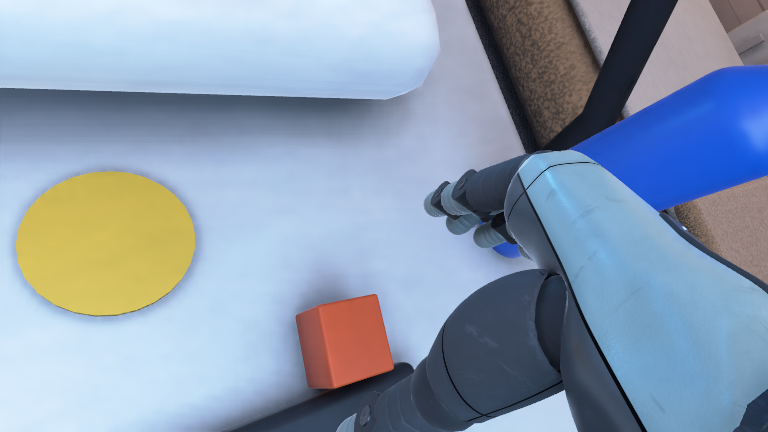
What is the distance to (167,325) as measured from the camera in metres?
0.227

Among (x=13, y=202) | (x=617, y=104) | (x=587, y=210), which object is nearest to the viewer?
(x=587, y=210)

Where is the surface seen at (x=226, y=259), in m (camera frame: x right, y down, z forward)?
(-0.096, 0.026, 0.254)

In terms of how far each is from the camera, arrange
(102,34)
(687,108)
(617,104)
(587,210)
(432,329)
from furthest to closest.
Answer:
(617,104)
(432,329)
(687,108)
(102,34)
(587,210)

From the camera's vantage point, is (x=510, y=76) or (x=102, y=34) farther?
(x=510, y=76)

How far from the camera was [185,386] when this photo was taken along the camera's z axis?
8.72 inches

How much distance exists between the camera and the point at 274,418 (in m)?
0.220

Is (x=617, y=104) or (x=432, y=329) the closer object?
(x=432, y=329)

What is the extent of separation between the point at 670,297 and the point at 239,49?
213 mm

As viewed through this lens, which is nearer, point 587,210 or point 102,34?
point 587,210

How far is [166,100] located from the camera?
10.56 inches

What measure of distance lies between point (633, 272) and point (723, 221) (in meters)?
1.234

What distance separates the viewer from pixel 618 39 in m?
0.381

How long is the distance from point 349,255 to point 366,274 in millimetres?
18

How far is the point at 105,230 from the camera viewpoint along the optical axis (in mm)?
223

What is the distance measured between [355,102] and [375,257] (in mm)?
133

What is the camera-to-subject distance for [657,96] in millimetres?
1206

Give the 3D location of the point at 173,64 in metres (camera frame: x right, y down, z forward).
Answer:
(-0.104, -0.075, 0.205)

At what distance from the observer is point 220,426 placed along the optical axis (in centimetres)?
22.3

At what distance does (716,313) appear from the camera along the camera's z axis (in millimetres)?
66

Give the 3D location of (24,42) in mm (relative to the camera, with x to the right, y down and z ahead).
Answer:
(-147, -71, 170)

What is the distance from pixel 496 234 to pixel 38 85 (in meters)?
0.232

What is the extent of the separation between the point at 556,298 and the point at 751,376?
0.035 meters
